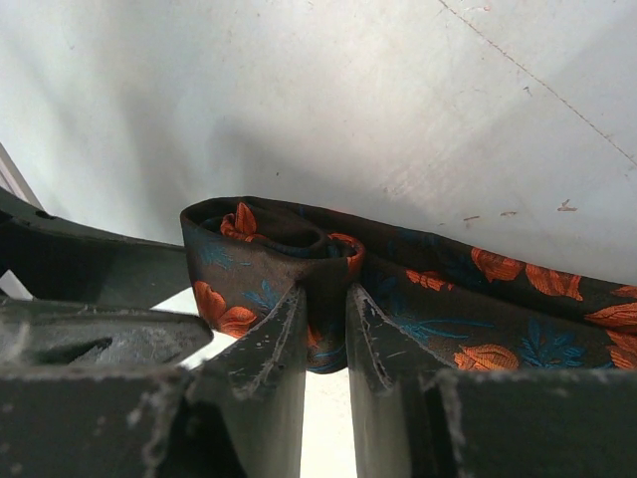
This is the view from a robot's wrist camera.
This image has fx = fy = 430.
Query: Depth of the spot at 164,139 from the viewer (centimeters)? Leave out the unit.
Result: 21.5
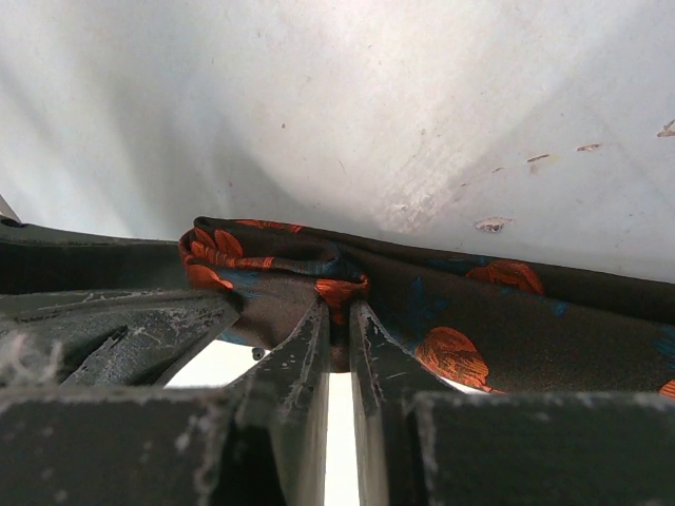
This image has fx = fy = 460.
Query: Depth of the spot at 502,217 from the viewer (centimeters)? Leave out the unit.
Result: 12.1
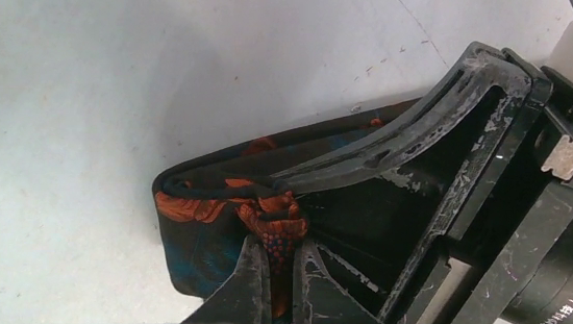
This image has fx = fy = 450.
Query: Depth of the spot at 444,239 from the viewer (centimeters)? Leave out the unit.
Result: 12.5
